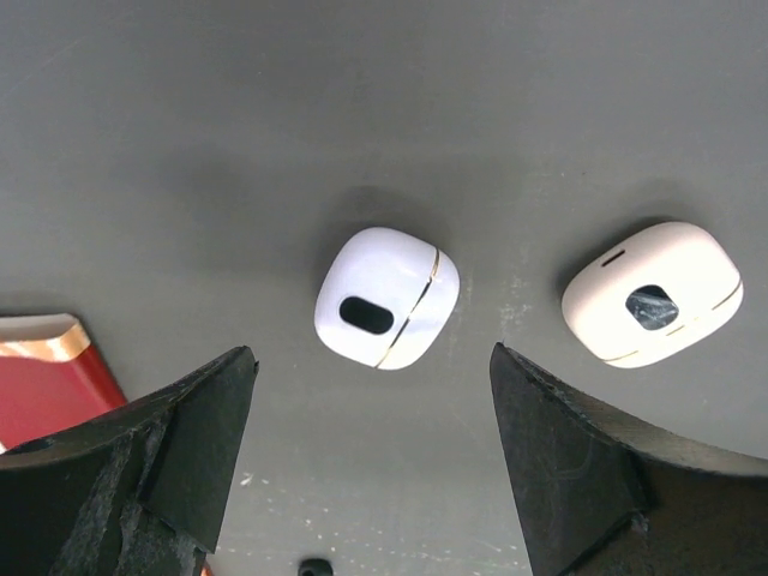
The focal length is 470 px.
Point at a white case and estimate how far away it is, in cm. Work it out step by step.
Location: (388, 298)
Opposite edges: (355, 360), (417, 238)
Size in the image = √((417 − 355)² + (360 − 238)²) = 137 px
Actual size ≈ 5.0 cm
Depth = focal length × actual size ÷ size in the image = 470 × 5.0 ÷ 137 = 17.2 cm
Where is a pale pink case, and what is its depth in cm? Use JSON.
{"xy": [653, 292], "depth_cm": 14.9}
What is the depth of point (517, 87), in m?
0.140
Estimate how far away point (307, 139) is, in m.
0.153
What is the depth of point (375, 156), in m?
0.155
